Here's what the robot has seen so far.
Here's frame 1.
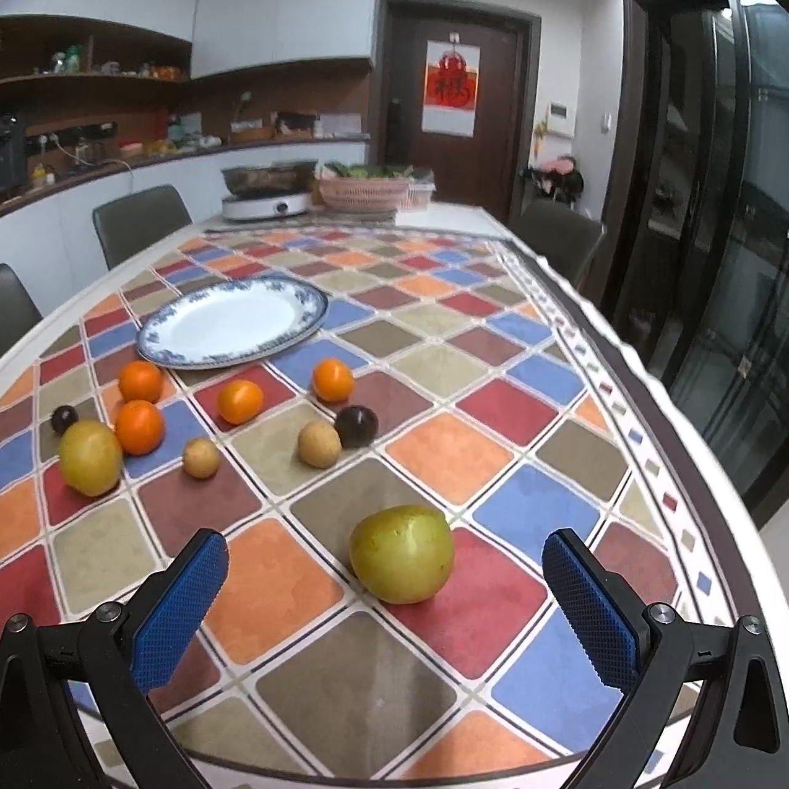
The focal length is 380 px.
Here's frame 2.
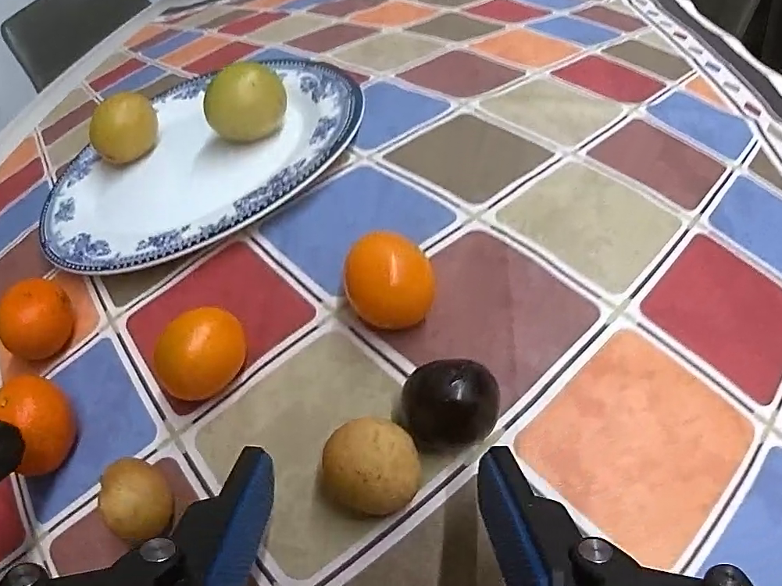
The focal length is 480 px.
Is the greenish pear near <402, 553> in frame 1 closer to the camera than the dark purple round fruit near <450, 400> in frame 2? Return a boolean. false
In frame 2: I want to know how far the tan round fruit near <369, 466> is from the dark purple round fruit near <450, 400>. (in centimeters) about 2.9 cm
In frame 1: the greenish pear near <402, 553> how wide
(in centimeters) about 4.7 cm
